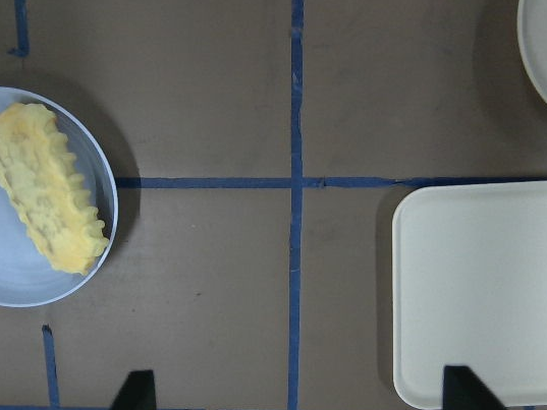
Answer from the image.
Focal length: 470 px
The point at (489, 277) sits 44.6 cm from the camera.
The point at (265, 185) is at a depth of 43.8 cm.
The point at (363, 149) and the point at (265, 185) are 9.5 cm apart.
